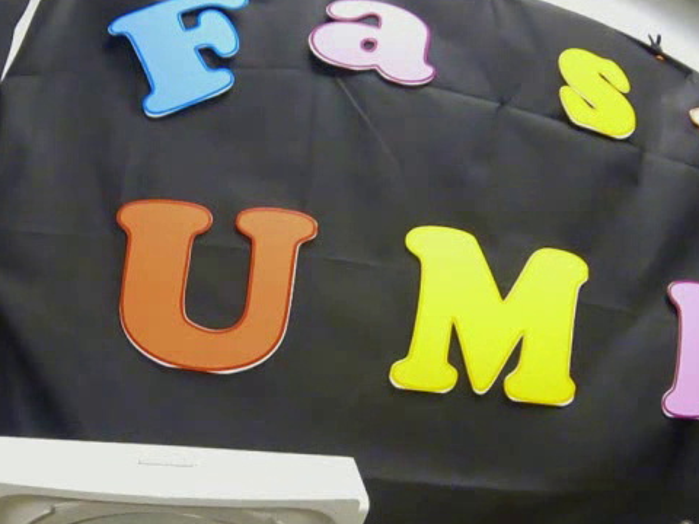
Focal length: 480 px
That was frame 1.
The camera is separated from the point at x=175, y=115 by 71 cm.
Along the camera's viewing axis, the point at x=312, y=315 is 69 cm out.
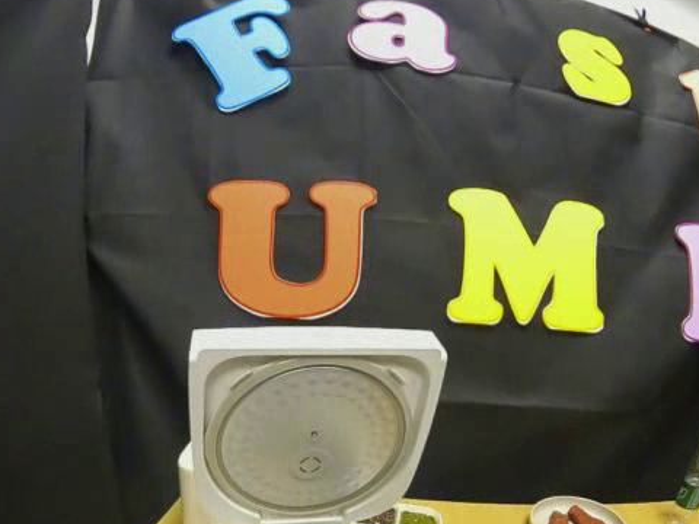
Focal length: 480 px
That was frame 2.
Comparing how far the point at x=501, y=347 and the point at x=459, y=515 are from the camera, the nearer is the point at x=459, y=515.
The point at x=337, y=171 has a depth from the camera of 87 cm.
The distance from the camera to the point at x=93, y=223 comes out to 79 cm.
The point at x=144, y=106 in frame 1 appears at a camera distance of 70 cm.
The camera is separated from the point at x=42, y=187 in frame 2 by 68 cm.
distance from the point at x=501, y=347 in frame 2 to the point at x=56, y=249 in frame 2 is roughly 83 cm
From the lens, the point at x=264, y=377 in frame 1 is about 66 cm away.
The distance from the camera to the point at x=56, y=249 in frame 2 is 70 cm.
